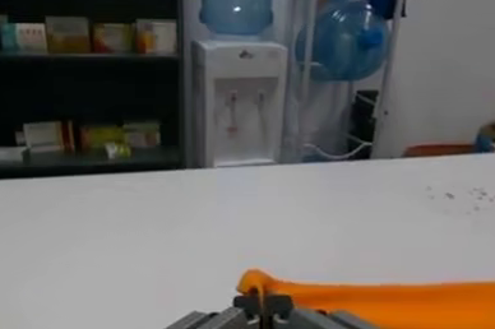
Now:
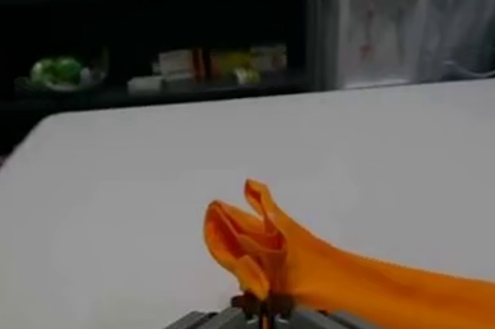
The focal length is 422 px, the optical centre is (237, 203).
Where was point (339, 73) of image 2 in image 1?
[208, 152]
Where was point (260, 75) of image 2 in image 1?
[132, 151]
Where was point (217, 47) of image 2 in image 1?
[88, 121]
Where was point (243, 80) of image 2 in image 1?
[112, 155]
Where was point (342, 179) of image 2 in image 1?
[148, 266]
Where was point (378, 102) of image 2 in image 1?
[208, 183]
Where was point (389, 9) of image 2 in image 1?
[251, 96]
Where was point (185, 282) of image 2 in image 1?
out of view
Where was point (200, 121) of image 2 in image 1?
[13, 201]
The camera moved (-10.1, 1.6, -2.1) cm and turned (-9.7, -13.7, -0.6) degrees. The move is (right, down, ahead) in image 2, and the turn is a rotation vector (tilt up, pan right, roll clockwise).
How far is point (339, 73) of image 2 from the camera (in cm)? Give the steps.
Same point in image 1: (208, 152)
Lens distortion: small
Corrected for the turn = (208, 152) rotated by (9.7, 13.7, 0.6) degrees = (312, 76)
Parallax in x = 312 - 339 = -27 px
Pixels from centre = 312 - 237 = 75 px
Depth = (focal length * move right - pixels from centre * move ahead) / parallax = (422 * (-10.1) - 75 * (-2.1)) / (-27) = (-4262.2 - (-157.5)) / (-27) = -4104.7 / (-27) = 152.0 cm
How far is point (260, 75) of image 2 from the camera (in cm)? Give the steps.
Same point in image 1: (132, 151)
Lens distortion: small
Corrected for the turn = (132, 151) rotated by (9.7, 13.7, 0.6) degrees = (234, 78)
Parallax in x = 234 - 260 = -26 px
Pixels from centre = 234 - 237 = -3 px
Depth = (focal length * move right - pixels from centre * move ahead) / parallax = (422 * (-10.1) - (-3) * (-2.1)) / (-26) = (-4262.2 - 6.3) / (-26) = -4268.5 / (-26) = 164.2 cm
